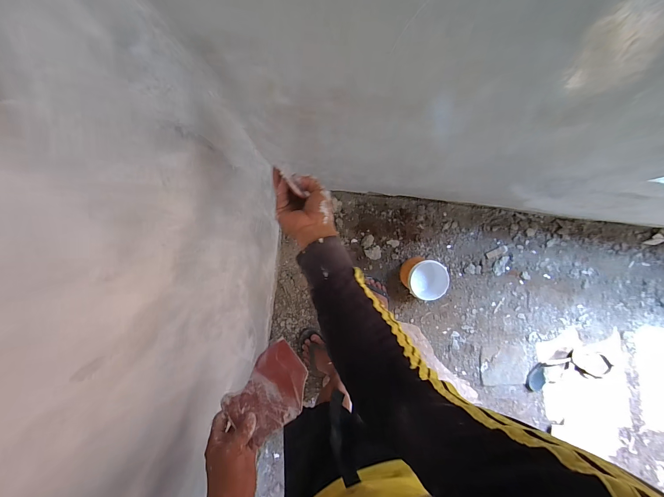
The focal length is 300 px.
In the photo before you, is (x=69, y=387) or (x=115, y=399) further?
(x=115, y=399)

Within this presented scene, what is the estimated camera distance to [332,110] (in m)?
0.477

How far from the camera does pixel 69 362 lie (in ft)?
0.843

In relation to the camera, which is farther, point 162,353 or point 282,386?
point 282,386

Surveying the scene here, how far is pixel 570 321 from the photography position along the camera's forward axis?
126.0cm

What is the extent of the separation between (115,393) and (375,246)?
104.3cm

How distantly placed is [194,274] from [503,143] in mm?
573

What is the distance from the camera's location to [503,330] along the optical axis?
127.0 cm

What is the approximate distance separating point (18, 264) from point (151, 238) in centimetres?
14.5

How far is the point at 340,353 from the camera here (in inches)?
15.13

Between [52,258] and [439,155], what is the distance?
65.1 centimetres

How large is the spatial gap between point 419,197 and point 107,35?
1054 mm

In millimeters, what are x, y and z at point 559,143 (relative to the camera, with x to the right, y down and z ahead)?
(382, -176, 494)

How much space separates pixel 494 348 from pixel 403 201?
739mm

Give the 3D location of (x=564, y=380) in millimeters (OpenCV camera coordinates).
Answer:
(993, 563, 1260)

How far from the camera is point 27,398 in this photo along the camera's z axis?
0.223 metres

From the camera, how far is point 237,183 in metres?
0.605

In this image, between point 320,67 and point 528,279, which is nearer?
point 320,67

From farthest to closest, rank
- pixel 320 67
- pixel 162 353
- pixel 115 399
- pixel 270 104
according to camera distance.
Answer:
pixel 270 104
pixel 162 353
pixel 320 67
pixel 115 399

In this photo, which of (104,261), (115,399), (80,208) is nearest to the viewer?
(80,208)

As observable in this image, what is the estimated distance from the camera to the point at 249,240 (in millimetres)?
749

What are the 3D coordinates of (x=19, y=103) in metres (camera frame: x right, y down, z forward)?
(-0.205, -0.095, 0.193)

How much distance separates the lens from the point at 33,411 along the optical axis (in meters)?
0.228
